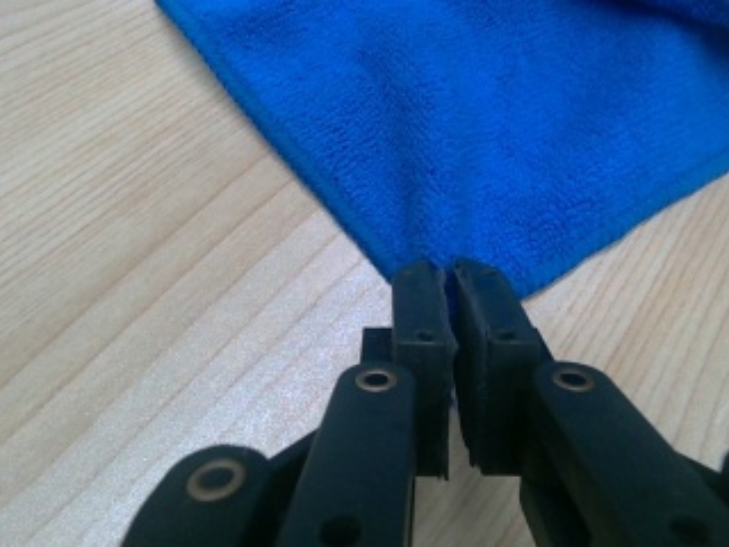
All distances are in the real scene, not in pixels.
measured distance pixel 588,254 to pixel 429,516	6.6 centimeters
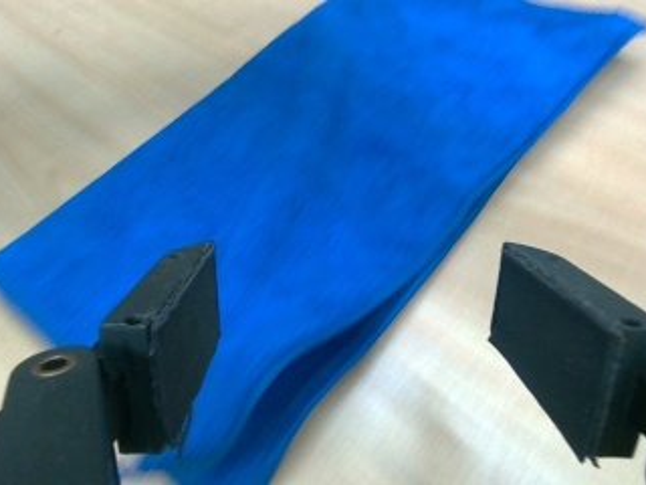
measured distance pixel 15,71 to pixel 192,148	14.6 centimeters
